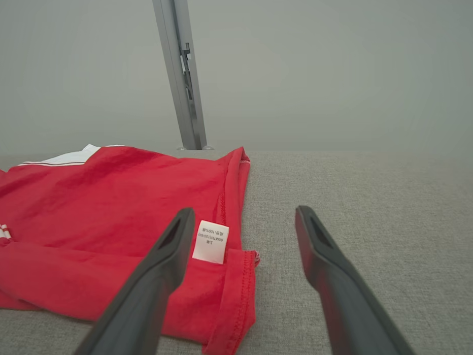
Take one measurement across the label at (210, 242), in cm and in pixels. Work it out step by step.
Real size ≈ 2.9 cm
Opposite edges: (207, 261), (215, 223)
Size in pixels = √((215 - 207)² + (261 - 223)²) = 39 px
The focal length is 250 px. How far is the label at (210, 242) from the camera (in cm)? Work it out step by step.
Depth = focal length × real size / size in pixels = 250 × 2.9 / 39 = 18.6 cm
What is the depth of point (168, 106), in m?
0.67
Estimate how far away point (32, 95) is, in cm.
70.3
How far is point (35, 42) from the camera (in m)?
0.62
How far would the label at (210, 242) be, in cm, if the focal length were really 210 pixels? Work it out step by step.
Depth = focal length × real size / size in pixels = 210 × 2.9 / 39 = 15.6 cm
